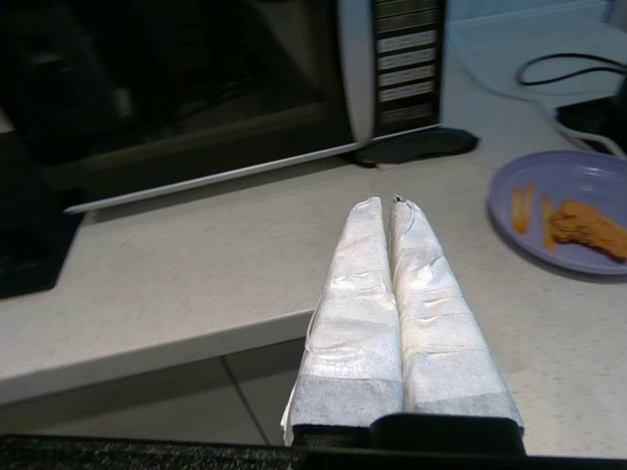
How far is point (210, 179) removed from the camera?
52.7cm

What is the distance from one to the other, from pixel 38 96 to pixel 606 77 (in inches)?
30.88

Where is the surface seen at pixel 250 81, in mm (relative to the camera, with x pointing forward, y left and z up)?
(470, 69, 169)

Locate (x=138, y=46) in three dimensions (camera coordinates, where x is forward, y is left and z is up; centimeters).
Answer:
(42.6, 17.3, 18.7)

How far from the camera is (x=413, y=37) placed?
46.8 cm

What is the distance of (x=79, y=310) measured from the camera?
1.530ft

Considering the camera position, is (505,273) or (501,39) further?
(501,39)

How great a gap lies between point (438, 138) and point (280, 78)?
22.1 cm

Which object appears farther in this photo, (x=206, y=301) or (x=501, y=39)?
(x=501, y=39)

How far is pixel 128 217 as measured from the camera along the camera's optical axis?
573mm

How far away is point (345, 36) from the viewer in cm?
43.5

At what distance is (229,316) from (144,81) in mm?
260

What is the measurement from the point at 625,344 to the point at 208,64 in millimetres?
476

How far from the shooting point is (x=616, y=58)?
683 millimetres

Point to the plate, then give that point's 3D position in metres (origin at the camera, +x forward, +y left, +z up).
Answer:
(595,213), at (0.399, -0.284, 0.022)

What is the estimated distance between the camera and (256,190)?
57.0 centimetres

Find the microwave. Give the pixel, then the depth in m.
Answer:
(184, 85), 0.458 m

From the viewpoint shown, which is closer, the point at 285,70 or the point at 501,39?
the point at 285,70

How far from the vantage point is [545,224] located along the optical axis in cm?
42.3
